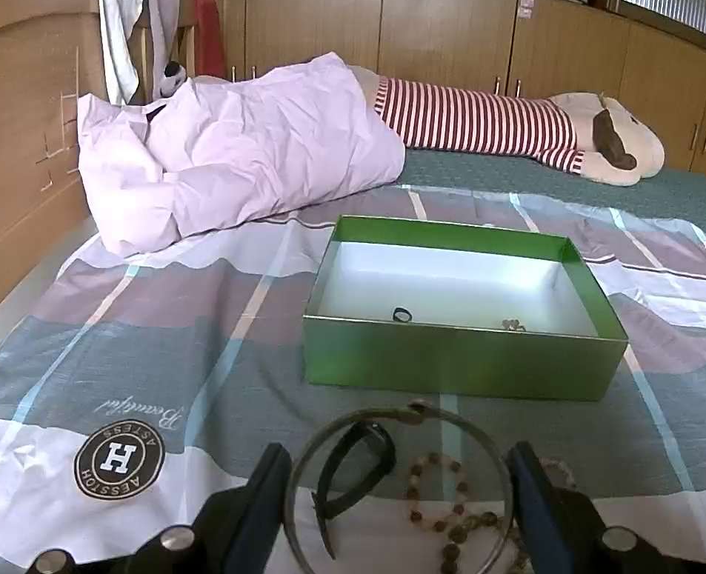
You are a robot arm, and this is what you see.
**Question:** How far do you reckon the spot at (306, 350) is from the spot at (360, 553) in m? Format: JSON
**Answer:** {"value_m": 0.170}

**Question:** distance camera the spot at (306, 350)
In m, please. Format: JSON
**Answer:** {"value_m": 0.373}

**Question:** Which is at a greater distance from the camera, the spot at (358, 535) or the spot at (678, 29)? Format: JSON
**Answer:** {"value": "spot at (678, 29)"}

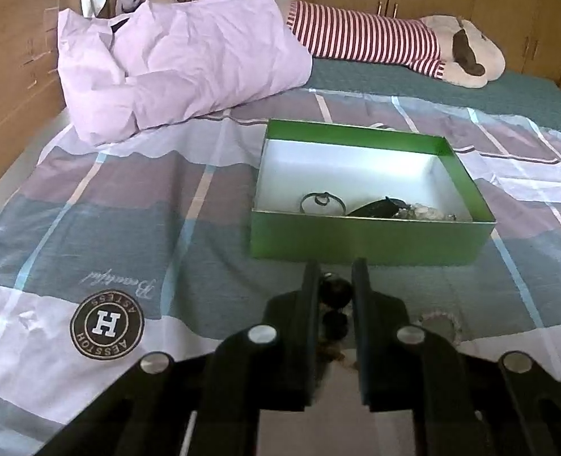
**Question:** How far do you reckon the spot at (513, 158) is from the spot at (173, 173) in m? Format: JSON
**Answer:** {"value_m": 0.655}

**Question:** distance camera the spot at (152, 118)
In m, please. Format: JSON
**Answer:** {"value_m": 0.550}

**Question:** Which is at a greater distance from the camera, the spot at (173, 173) or the spot at (513, 158)? Format: JSON
**Answer:** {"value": "spot at (513, 158)"}

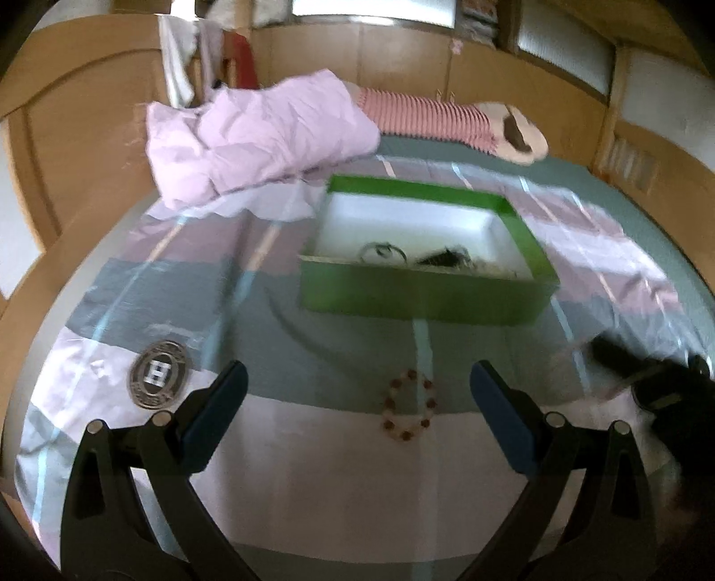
**Question:** How far do you reckon the spot at (412, 484) is from the spot at (391, 336) in m? Format: JSON
**Answer:** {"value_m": 0.146}

**Question:** distance camera the spot at (391, 336)
In m, please. Format: JSON
**Answer:** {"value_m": 0.272}

**Question:** Which is at a greater distance from the camera, the spot at (438, 456) or the spot at (386, 74)? Format: JSON
**Answer:** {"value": "spot at (386, 74)"}

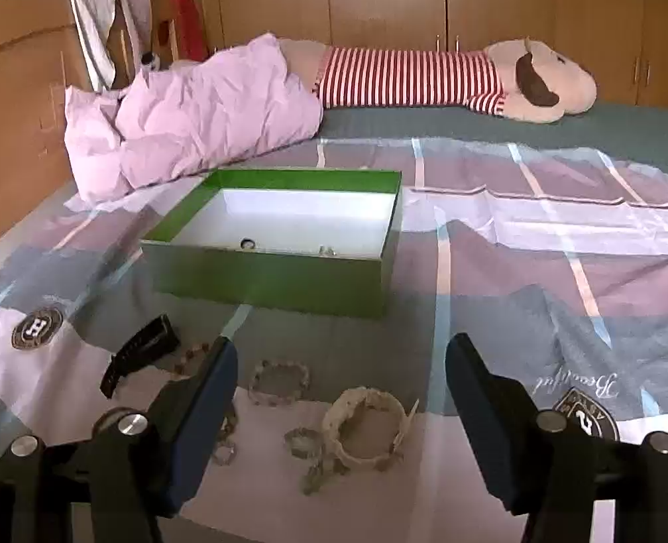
**Question:** How far do you reckon the spot at (69, 63) is from the spot at (658, 378) in m? Format: JSON
**Answer:** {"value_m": 1.120}

**Question:** distance camera the spot at (69, 63)
In m, please. Format: JSON
**Answer:** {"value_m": 0.672}

**Question:** Which is at a greater distance from the camera, the spot at (501, 79) or the spot at (554, 419)? Format: JSON
**Answer:** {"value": "spot at (501, 79)"}

